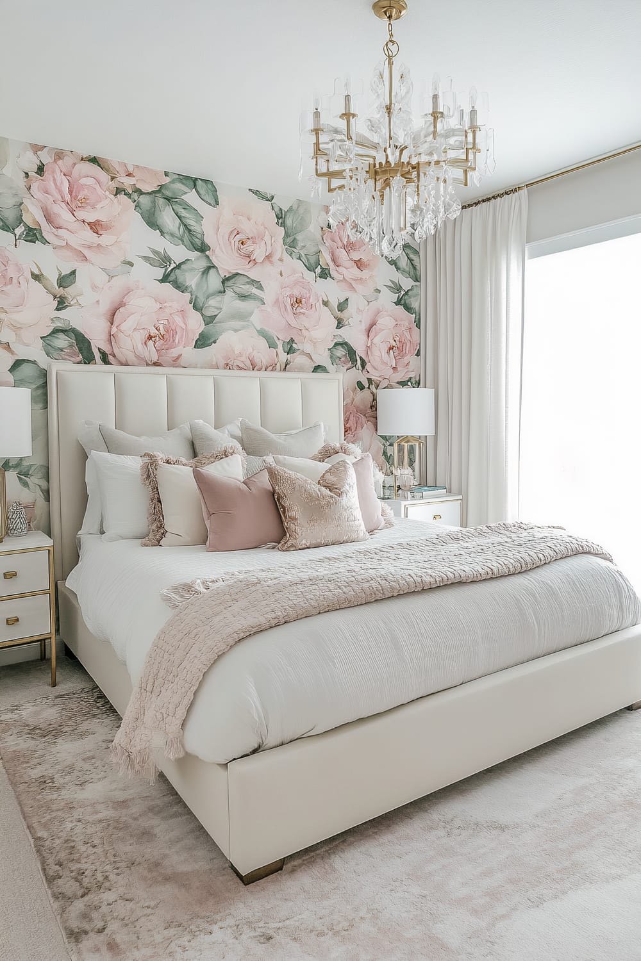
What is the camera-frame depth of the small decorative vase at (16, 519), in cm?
317.6
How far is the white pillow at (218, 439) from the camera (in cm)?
339.8
